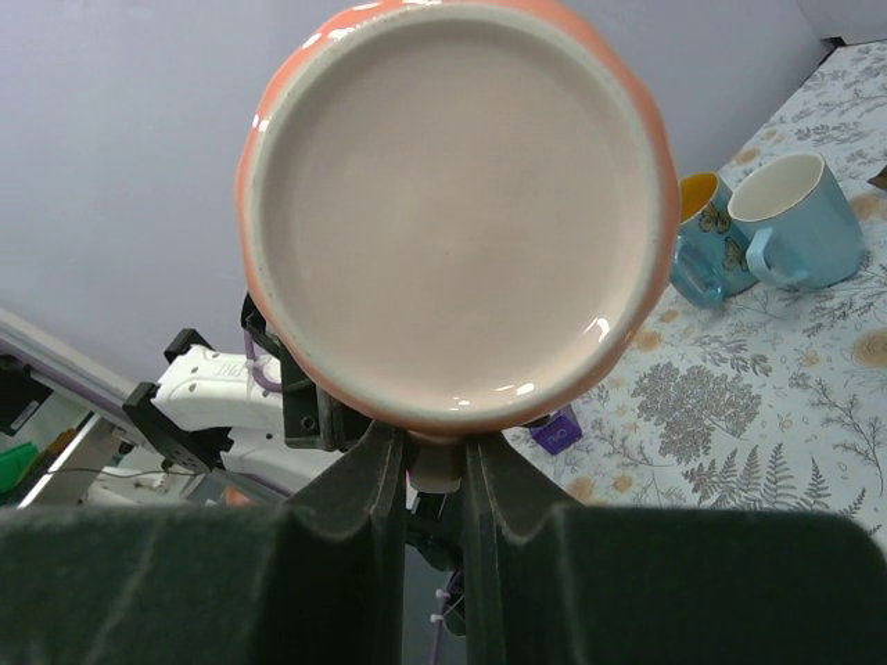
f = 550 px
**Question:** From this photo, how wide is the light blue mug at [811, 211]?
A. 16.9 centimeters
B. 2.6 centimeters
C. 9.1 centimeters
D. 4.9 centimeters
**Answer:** C

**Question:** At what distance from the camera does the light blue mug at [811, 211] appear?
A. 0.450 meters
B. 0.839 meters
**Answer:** A

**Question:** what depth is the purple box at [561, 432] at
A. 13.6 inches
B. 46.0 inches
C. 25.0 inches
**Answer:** C

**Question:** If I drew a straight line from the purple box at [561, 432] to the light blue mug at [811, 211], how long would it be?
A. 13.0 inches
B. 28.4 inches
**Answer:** A

